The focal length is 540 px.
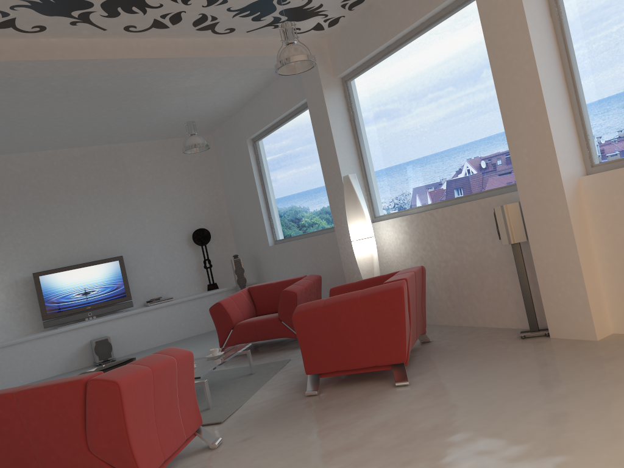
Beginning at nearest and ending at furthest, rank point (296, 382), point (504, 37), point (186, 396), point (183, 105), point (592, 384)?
point (592, 384) < point (186, 396) < point (504, 37) < point (296, 382) < point (183, 105)

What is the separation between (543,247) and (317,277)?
3104mm

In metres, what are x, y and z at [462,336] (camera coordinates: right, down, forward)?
(1.39, 0.94, 5.00)

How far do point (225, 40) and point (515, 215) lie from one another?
3567mm

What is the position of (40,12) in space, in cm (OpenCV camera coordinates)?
(-226, -185, 450)

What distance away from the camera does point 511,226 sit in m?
4.40

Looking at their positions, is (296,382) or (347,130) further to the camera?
(347,130)

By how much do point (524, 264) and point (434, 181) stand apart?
1.45 m

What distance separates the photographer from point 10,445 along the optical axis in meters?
2.83

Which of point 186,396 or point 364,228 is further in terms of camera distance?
point 364,228

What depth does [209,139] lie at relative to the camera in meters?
10.2

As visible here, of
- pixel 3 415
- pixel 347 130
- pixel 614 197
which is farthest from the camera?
pixel 347 130

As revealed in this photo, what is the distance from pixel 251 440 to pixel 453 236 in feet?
9.41

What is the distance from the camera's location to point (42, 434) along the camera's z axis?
9.16 feet

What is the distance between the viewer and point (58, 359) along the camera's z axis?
317 inches

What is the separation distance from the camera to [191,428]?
3.40 m

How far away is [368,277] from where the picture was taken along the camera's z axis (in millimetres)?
5952

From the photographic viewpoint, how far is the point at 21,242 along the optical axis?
850cm

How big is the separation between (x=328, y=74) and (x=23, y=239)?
555cm

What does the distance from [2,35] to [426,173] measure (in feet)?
13.7

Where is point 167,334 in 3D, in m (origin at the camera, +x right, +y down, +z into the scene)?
(-2.36, 1.64, 8.86)

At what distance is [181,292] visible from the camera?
31.6ft

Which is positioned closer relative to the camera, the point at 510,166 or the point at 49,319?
the point at 510,166
